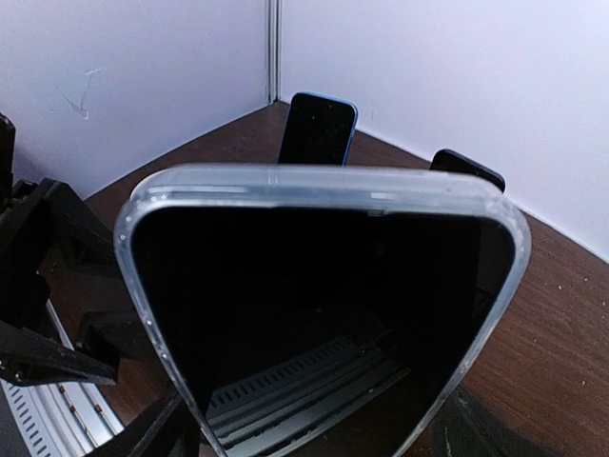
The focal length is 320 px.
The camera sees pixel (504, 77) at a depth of 48.9 centimeters.
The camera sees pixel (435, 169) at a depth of 27.5 centimeters.
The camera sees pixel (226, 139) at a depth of 68.2 centimeters.
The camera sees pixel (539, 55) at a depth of 42.2 centimeters.
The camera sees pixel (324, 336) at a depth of 7.5 centimeters.
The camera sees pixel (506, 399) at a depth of 30.1 centimeters.
